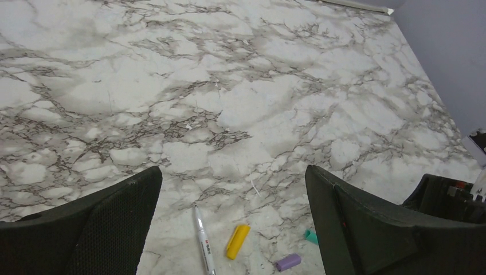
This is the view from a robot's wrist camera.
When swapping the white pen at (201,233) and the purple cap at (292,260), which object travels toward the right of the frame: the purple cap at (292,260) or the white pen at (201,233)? the white pen
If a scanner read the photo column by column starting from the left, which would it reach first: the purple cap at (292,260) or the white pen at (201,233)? the white pen
